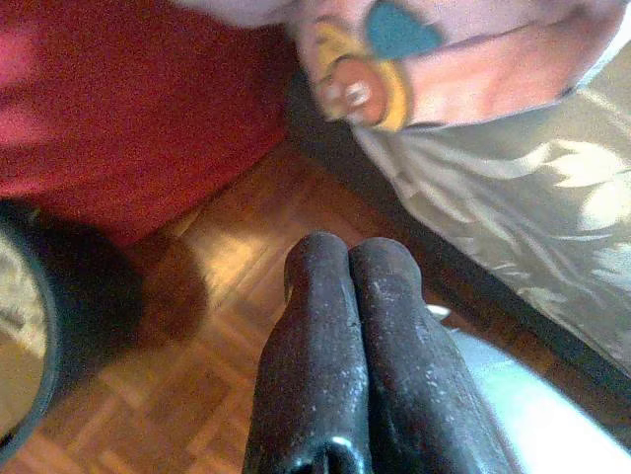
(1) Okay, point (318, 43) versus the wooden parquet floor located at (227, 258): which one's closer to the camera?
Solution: Point (318, 43)
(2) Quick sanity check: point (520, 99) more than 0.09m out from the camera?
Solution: Yes
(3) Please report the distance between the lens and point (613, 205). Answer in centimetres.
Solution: 27.1cm
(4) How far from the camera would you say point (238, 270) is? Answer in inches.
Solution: 25.1in
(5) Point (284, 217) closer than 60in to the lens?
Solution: Yes
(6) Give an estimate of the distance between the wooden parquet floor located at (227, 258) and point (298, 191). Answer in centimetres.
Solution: 15.7cm
